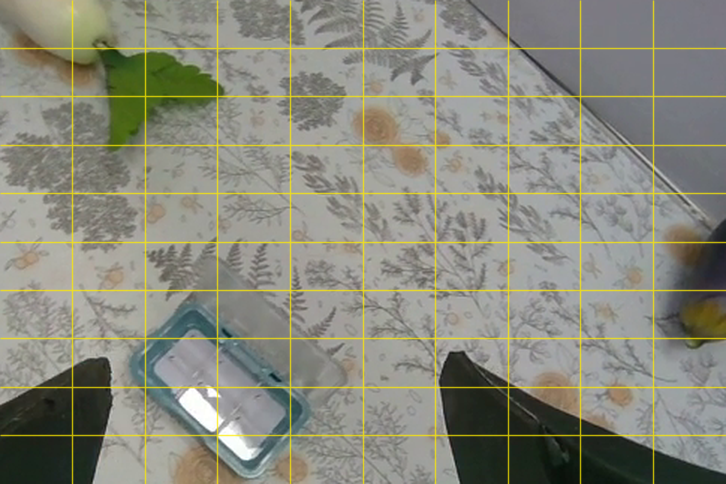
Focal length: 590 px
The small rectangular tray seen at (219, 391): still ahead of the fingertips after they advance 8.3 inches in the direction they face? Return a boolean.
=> False
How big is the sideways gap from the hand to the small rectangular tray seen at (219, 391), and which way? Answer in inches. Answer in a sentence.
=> Relative to the jaws, the side-to-side position of the small rectangular tray seen at (219, 391) is 1.7 inches to the left.
